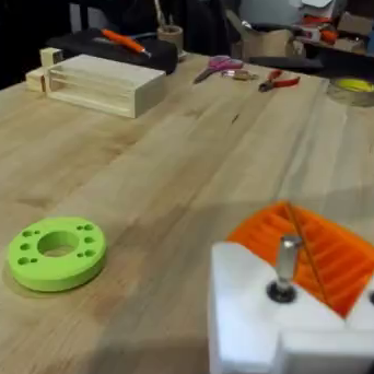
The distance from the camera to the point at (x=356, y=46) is 2172 mm.
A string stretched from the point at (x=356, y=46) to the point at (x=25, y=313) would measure 2297 mm.
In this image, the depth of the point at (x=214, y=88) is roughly 825 mm.
